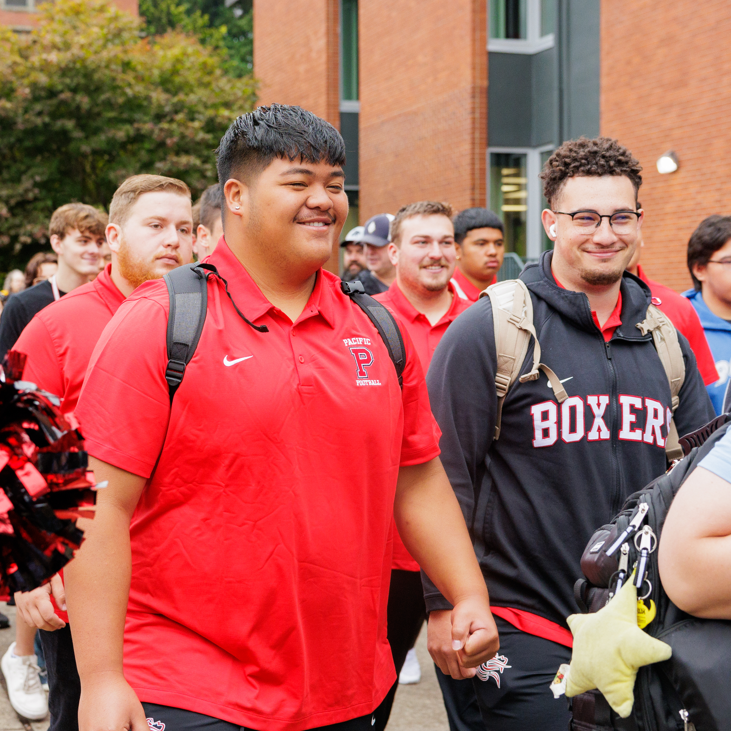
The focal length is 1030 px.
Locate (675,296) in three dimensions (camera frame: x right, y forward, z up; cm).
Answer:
(156, 516, 35)

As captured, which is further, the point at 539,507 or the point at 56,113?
the point at 56,113

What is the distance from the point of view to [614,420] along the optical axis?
3296mm

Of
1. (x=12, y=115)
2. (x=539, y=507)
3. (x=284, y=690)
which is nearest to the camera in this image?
(x=284, y=690)

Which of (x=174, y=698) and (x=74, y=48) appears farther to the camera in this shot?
(x=74, y=48)

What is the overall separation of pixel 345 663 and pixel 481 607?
1.46ft

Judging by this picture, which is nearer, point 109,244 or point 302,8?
point 109,244

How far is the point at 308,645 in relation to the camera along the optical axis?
2497 millimetres

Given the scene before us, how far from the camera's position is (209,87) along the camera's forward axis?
952 inches

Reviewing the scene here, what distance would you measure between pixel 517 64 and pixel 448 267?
13.4m

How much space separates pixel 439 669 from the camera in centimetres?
359

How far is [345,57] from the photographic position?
23.0 m

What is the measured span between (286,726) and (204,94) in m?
22.5

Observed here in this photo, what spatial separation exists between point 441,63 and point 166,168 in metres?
7.05

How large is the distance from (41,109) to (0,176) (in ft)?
5.89

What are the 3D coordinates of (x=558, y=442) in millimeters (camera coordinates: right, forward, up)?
(616, 3276, -245)

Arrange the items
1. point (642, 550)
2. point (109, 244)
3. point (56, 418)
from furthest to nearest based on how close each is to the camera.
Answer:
point (109, 244) > point (642, 550) > point (56, 418)

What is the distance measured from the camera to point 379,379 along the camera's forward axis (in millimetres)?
2658

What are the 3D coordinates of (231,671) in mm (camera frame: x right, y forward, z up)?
(-318, 2440, -726)

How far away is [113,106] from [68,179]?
194 centimetres

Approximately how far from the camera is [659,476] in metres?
3.01

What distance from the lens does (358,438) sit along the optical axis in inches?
100

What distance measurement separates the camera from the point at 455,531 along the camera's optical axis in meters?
2.91
